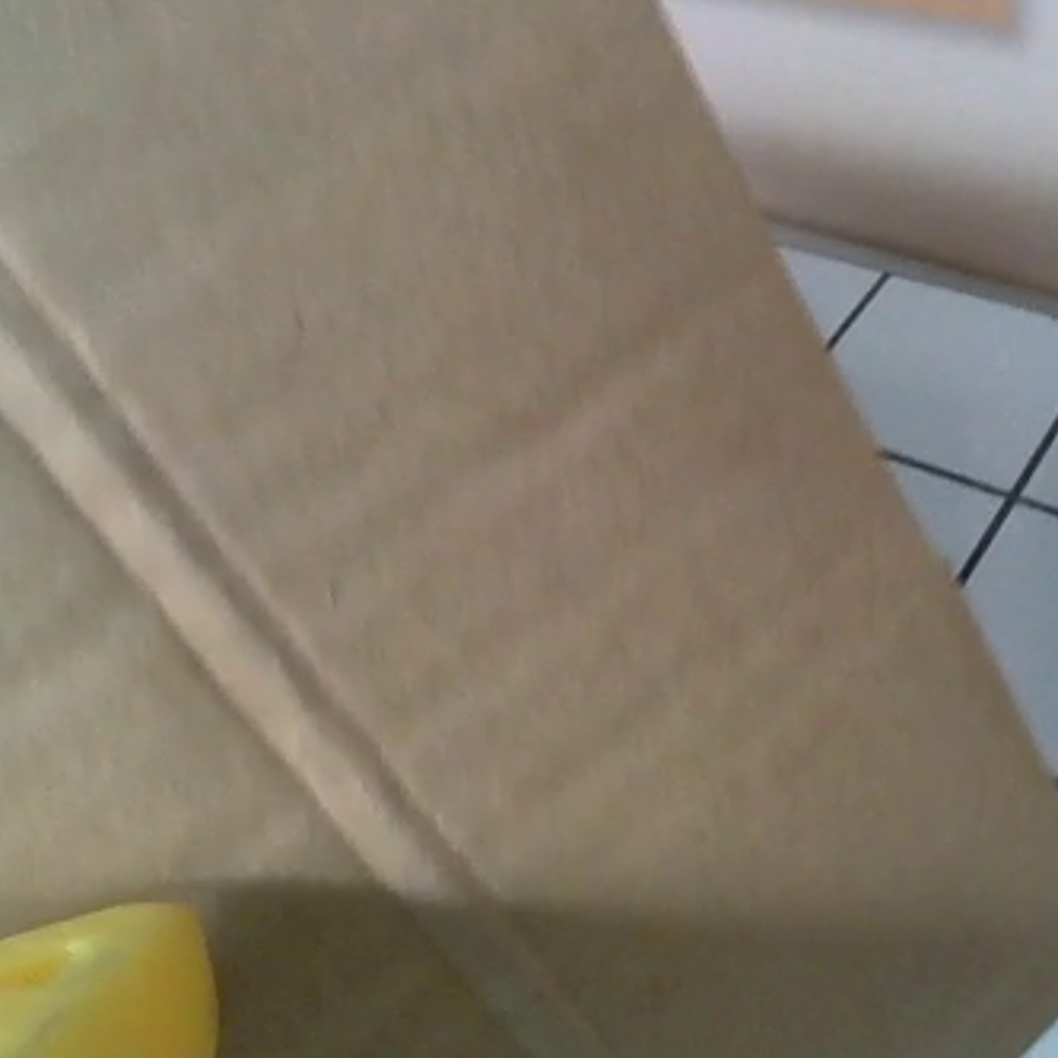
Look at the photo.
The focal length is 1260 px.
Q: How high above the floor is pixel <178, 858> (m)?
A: Roughly 0.271 m.
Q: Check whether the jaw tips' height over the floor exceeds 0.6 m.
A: No.
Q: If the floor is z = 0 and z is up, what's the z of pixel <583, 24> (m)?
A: Roughly 0.307 m.
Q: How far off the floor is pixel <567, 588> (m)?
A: Roughly 0.274 m.
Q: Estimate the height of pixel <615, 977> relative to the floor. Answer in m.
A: Roughly 0.247 m.
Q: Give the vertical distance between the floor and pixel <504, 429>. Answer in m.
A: Roughly 0.286 m.
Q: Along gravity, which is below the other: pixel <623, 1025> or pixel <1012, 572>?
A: Pixel <1012, 572>.
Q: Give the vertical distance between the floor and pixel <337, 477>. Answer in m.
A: Roughly 0.289 m.
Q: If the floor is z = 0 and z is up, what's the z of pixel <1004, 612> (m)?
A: Roughly 0.000 m.
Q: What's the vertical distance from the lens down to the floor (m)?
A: Roughly 0.349 m.
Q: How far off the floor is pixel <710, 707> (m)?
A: Roughly 0.260 m.
